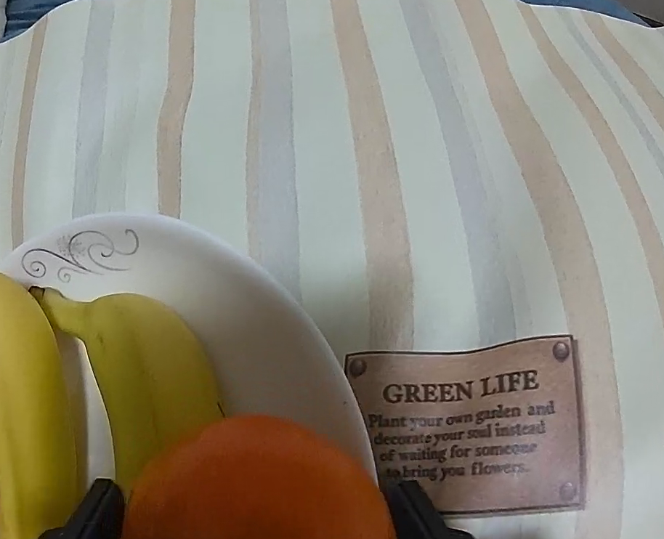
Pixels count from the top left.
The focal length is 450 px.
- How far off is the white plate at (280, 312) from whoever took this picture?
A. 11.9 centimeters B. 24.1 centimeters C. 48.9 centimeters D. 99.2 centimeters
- A. 11.9 centimeters
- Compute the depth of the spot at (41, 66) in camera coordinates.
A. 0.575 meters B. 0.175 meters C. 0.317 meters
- B. 0.175 meters
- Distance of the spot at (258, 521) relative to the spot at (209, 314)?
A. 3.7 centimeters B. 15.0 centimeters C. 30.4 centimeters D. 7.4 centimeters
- D. 7.4 centimeters
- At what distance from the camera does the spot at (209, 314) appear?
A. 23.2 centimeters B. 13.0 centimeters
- B. 13.0 centimeters
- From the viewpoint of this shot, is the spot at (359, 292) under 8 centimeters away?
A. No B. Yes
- A. No
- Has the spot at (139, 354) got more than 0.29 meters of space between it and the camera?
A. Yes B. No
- B. No
